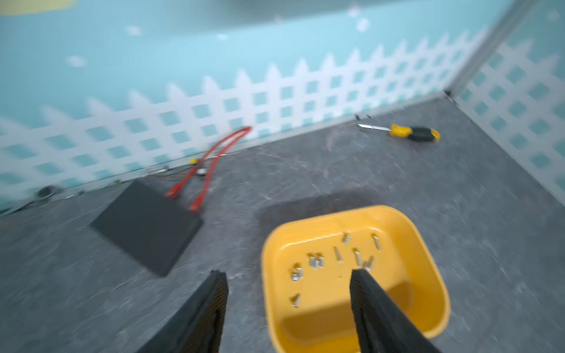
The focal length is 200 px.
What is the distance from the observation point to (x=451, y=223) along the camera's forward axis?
0.393 metres

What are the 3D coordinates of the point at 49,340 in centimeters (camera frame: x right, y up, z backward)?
(-33.4, -22.5, -28.0)

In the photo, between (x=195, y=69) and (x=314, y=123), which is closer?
(x=195, y=69)

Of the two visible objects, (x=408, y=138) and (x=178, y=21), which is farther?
(x=408, y=138)

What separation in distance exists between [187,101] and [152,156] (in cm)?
15.8

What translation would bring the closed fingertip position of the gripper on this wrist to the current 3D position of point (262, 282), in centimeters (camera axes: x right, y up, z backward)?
(-3.6, -12.2, -23.1)

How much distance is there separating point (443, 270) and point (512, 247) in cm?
15.7

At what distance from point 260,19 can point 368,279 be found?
1.183 feet

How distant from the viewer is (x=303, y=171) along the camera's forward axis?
440 millimetres

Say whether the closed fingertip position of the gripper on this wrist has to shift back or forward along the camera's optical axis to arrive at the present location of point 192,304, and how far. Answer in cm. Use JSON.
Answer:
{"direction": "back", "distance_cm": 2.4}

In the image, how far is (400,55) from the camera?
472 mm

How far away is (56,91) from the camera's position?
0.288 metres

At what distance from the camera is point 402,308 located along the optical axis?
1.027ft

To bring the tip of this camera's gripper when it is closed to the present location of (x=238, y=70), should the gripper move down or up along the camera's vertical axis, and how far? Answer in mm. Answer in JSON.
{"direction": "up", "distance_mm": 223}

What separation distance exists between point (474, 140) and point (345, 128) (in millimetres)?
332

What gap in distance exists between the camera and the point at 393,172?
1.471 feet

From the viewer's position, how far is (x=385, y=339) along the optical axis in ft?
0.209

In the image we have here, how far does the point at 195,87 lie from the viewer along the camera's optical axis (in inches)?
14.04

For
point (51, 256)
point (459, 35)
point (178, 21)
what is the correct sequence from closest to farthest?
point (178, 21), point (51, 256), point (459, 35)

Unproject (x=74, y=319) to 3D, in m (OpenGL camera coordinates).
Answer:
(-0.314, -0.207, -0.293)

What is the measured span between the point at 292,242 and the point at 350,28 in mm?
391

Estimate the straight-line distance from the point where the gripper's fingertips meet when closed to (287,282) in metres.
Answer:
0.259

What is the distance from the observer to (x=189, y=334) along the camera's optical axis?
0.063 m

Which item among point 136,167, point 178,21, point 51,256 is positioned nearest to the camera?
point 178,21

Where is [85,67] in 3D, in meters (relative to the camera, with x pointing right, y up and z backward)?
(-0.284, 0.138, -0.280)

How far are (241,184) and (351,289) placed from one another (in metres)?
0.345

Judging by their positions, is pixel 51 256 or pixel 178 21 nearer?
pixel 178 21
